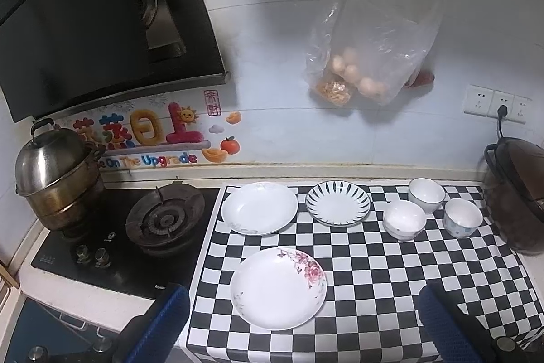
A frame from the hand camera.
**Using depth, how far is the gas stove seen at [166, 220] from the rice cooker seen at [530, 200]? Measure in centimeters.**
About 101.1 cm.

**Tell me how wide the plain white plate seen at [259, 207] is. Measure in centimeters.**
About 21.6 cm.

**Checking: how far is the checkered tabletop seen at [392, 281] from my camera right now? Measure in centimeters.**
About 61.6 cm.

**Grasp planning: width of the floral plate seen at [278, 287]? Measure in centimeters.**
About 21.3 cm.

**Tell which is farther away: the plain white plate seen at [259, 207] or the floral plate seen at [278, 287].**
The plain white plate.

